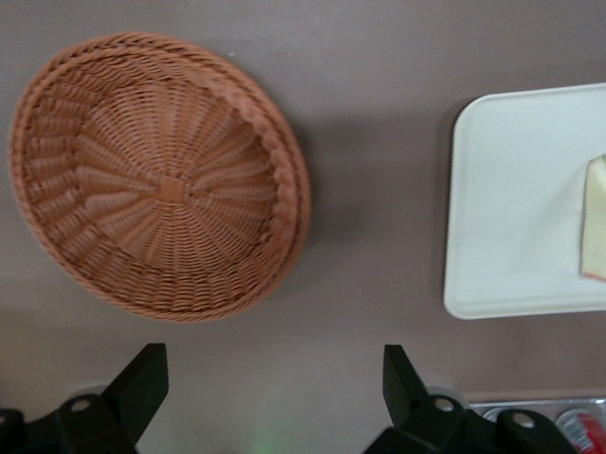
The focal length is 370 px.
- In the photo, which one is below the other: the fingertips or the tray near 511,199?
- the fingertips
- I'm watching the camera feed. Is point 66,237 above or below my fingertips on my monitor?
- above
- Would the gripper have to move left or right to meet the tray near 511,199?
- right
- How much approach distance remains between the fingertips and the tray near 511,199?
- 0.248 m
